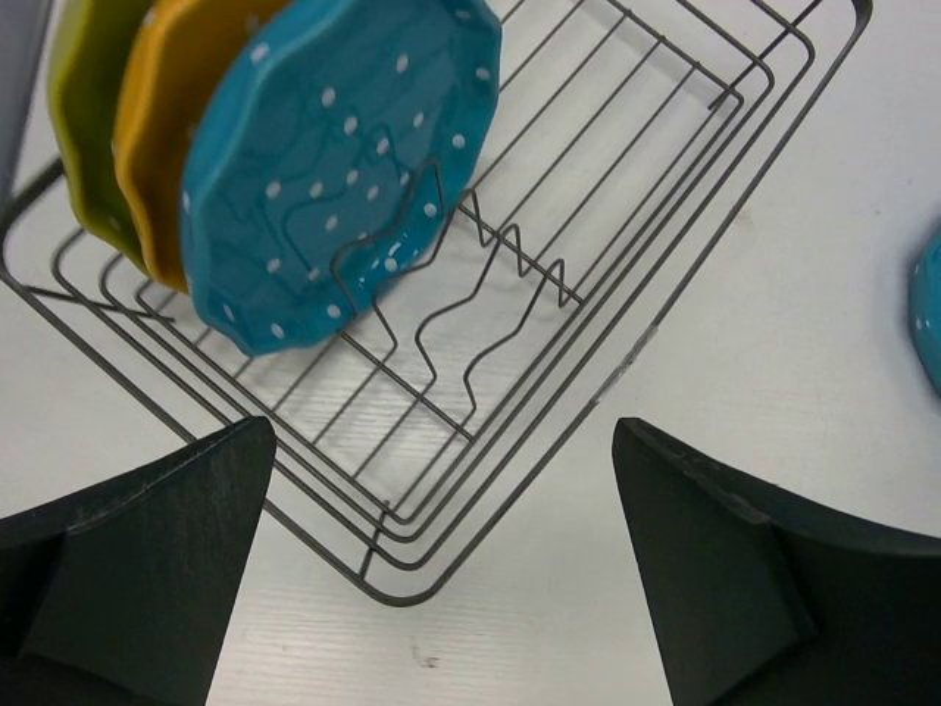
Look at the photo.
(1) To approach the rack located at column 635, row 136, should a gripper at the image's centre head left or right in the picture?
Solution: right
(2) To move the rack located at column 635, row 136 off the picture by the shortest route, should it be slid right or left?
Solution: right
